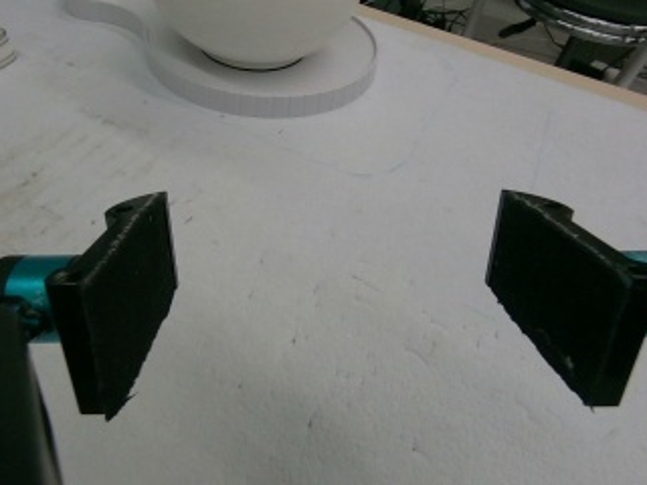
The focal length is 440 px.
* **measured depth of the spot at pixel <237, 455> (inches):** 6
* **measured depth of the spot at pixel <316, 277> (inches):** 8
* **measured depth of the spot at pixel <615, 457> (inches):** 7
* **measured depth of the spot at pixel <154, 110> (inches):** 10
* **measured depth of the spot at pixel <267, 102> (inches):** 10
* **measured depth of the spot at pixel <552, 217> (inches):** 4
